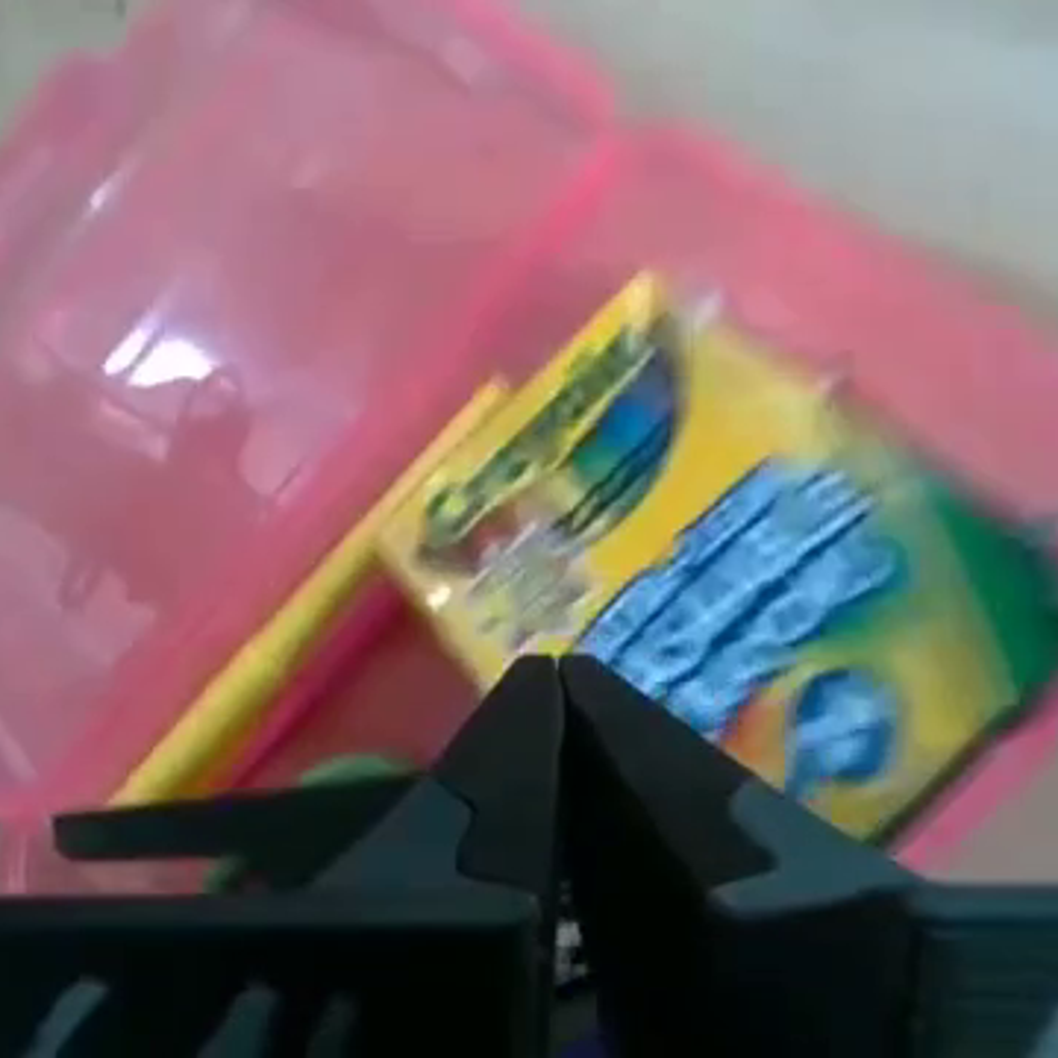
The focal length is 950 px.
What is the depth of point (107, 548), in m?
0.27
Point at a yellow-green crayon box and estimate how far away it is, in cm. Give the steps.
Position in the image: (680, 527)
Edges: (518, 395), (919, 796)
Span in pixels = √((919 - 518)² + (796 - 395)²) = 567 px
Actual span ≈ 9.3 cm
Depth = focal length × actual span / span in pixels = 950 × 9.3 / 567 = 15.6 cm
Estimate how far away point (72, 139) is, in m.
0.34
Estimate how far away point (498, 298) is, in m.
0.23
